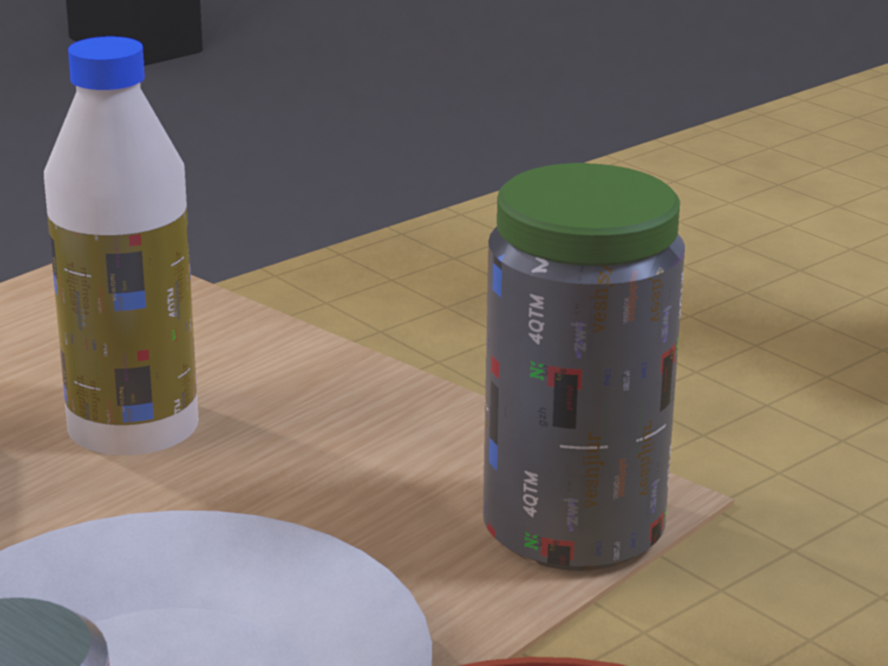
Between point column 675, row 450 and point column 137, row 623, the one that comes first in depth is point column 137, row 623.
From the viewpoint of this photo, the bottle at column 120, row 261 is 784 mm away.
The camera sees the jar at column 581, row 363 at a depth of 699 mm.
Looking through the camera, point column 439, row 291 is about 986 mm away.
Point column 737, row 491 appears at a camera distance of 807 mm.
